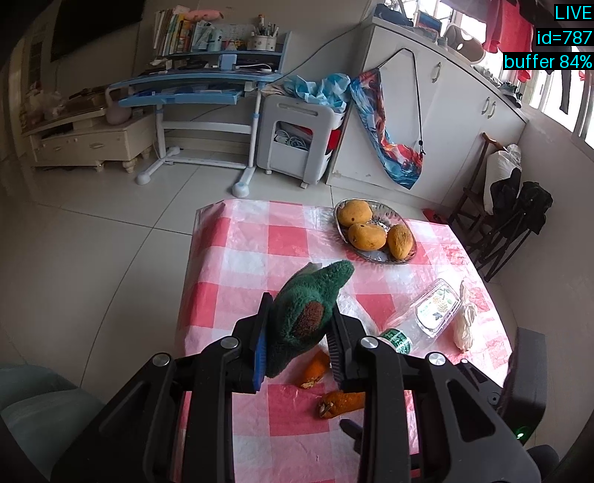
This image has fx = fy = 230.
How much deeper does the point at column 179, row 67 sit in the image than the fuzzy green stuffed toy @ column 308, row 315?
Around 801 mm, I think.
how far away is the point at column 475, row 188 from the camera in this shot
It's about 1151 mm away.
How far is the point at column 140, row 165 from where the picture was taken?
That's 1162 mm.
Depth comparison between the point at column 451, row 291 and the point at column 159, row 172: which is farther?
The point at column 159, row 172 lies farther out.
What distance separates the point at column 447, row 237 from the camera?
Estimated at 427 mm.
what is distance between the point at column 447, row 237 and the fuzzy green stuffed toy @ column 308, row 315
I get 473 mm.
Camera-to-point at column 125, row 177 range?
I'd estimate 1062 mm.
